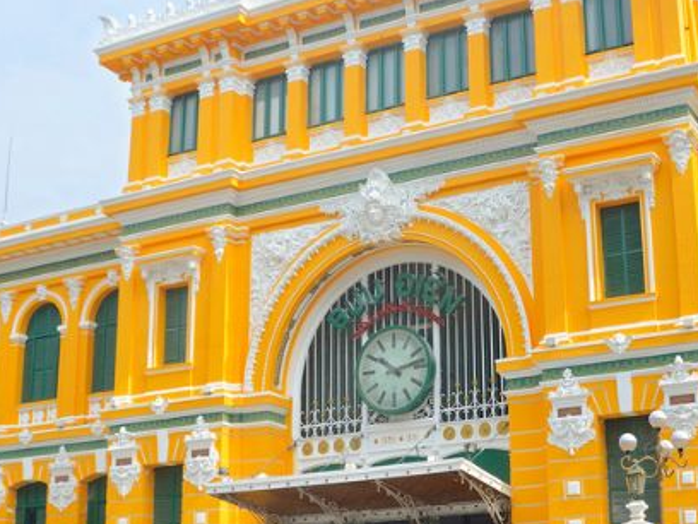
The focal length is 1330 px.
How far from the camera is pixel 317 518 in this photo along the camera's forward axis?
95.1ft

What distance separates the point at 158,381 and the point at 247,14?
895 centimetres

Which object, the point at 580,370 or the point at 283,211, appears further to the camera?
the point at 283,211

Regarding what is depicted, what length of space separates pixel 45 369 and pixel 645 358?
1774cm

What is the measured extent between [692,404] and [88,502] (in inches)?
652

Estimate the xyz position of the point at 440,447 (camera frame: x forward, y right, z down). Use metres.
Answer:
(28.03, 1.95, 3.95)

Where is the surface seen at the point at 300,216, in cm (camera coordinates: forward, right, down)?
(3068, -111, -104)

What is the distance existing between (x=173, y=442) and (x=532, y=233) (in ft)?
31.6

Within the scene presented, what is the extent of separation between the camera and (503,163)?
28.3m

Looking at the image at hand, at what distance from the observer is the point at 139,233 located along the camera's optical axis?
32.6m

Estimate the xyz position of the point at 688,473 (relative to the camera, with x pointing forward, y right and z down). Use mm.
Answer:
(24138, 6301, 3917)

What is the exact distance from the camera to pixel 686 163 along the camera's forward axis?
25746mm

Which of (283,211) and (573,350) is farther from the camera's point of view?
(283,211)

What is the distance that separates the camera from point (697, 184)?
85.3ft

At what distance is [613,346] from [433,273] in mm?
5324

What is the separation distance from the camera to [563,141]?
27.1 metres

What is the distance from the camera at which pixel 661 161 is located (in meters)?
26.1

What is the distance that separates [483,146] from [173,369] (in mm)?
8947

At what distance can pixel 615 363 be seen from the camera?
25.3 meters

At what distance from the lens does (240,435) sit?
97.9 feet
